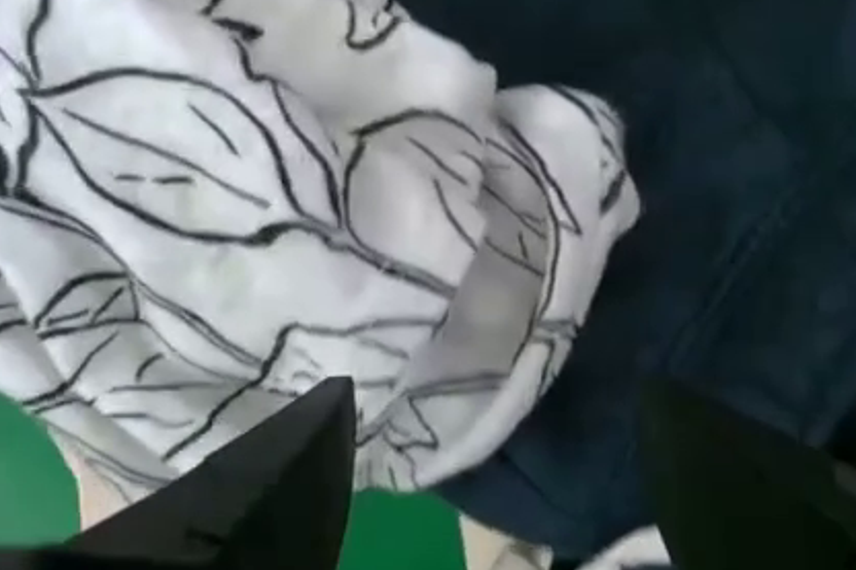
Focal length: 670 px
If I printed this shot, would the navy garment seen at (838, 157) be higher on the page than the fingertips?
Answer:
Yes.
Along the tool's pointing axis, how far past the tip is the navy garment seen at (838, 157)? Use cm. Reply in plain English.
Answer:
Depth-wise, along the approach, the navy garment seen at (838, 157) lies in front of the fingers by 5.3 centimetres.
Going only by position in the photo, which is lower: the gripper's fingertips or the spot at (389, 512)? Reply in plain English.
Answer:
In the photo, the spot at (389, 512) appears lower than the gripper's fingertips.
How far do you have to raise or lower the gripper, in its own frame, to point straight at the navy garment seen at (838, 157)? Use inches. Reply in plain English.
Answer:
The up/down move of the end effector in its own frame that lines it up with the navy garment seen at (838, 157) is 1.3 inches up.
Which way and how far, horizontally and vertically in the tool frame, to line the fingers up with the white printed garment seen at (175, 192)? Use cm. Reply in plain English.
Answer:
In the gripper frame, pointing the fingers straight at the white printed garment seen at (175, 192) calls for a shift of 5.8 centimetres to the left and 3.1 centimetres up.
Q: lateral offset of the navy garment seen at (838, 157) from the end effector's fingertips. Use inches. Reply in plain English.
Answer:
In the left-right direction, the navy garment seen at (838, 157) is displaced from the claw by 3.1 inches to the right.
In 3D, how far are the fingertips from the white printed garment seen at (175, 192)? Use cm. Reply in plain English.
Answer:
The white printed garment seen at (175, 192) sits 6.9 centimetres from the gripper's fingertips.
